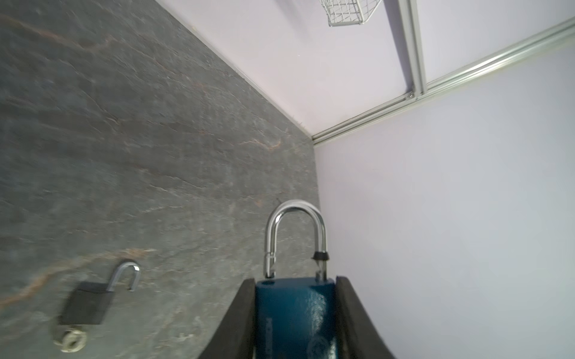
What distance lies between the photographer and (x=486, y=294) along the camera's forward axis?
0.48 metres

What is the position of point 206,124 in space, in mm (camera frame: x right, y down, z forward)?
(-166, -96, 392)

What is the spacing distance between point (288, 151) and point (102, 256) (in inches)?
18.74

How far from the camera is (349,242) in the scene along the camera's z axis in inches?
25.97

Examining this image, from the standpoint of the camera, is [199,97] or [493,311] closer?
[199,97]

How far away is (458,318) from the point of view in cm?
49.4

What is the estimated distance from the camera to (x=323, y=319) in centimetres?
8.2

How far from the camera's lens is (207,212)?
1.138 feet

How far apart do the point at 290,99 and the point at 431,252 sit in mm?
592

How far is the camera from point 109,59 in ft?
0.93

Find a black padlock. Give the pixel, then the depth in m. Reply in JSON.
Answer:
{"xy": [85, 303], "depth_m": 0.202}

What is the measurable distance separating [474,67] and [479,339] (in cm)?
66.3

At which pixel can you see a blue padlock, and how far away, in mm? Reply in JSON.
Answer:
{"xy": [296, 317], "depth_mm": 73}

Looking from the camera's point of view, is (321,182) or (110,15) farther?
(321,182)

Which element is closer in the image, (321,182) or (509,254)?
(509,254)

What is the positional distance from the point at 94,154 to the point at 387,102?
76.9 centimetres

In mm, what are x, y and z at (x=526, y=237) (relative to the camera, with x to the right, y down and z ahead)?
(546, 133, 468)

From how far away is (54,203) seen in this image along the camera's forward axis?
8.19 inches

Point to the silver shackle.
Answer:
(296, 214)

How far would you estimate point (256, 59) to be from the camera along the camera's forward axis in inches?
20.89
